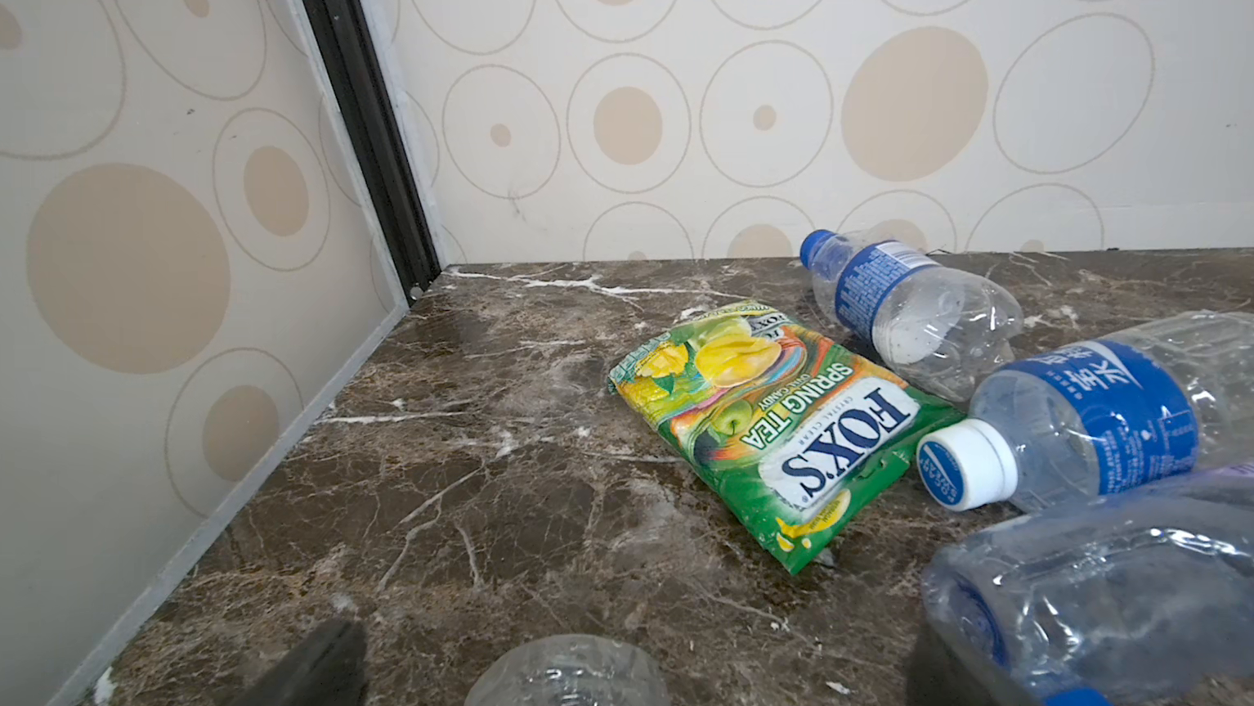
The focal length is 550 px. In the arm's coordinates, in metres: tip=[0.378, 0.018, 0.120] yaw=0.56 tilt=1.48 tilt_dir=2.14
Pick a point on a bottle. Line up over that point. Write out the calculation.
Bottle: pixel (939, 320)
Spot straight below the gripper: below the picture
Error right in the picture ~ 0.160 m
Error up in the picture ~ 0.196 m
Picture right, in the arm's axes = (cos(yaw), sin(yaw)) = (cos(0.56), sin(0.56)) = (0.847, 0.531)
Picture up, in the arm's axes = (-sin(yaw), cos(yaw)) = (-0.531, 0.847)
Move = error right * picture right + error up * picture up = 0.160 * (0.847, 0.531) + 0.196 * (-0.531, 0.847) = (0.031, 0.251) m
New position = tip + move = (0.378, 0.018) + (0.031, 0.251) = (0.409, 0.269) m
Distance to move = sqrt(0.031**2 + 0.251**2) = 0.253 m
Lined up already (within 0.02 m)? 0.253 >= 0.02, so no
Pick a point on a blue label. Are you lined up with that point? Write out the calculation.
Blue label: pixel (874, 272)
Spot straight below the gripper: below the picture
Error right in the picture ~ 0.138 m
Error up in the picture ~ 0.236 m
Picture right, in the arm's axes = (cos(yaw), sin(yaw)) = (cos(0.56), sin(0.56)) = (0.847, 0.531)
Picture up, in the arm's axes = (-sin(yaw), cos(yaw)) = (-0.531, 0.847)
Move = error right * picture right + error up * picture up = 0.138 * (0.847, 0.531) + 0.236 * (-0.531, 0.847) = (-0.008, 0.273) m
New position = tip + move = (0.378, 0.018) + (-0.008, 0.273) = (0.370, 0.291) m
Distance to move = sqrt((-0.008)**2 + 0.273**2) = 0.273 m
Lined up (within 0.02 m)? 0.273 >= 0.02, so no
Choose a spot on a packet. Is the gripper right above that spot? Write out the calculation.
Packet: pixel (798, 425)
Spot straight below the gripper: below the picture
Error right in the picture ~ 0.074 m
Error up in the picture ~ 0.147 m
Picture right, in the arm's axes = (cos(yaw), sin(yaw)) = (cos(0.56), sin(0.56)) = (0.847, 0.531)
Picture up, in the arm's axes = (-sin(yaw), cos(yaw)) = (-0.531, 0.847)
Move = error right * picture right + error up * picture up = 0.074 * (0.847, 0.531) + 0.147 * (-0.531, 0.847) = (-0.015, 0.164) m
New position = tip + move = (0.378, 0.018) + (-0.015, 0.164) = (0.363, 0.182) m
Distance to move = sqrt((-0.015)**2 + 0.164**2) = 0.165 m
Lined up (within 0.02 m)? 0.165 >= 0.02, so no
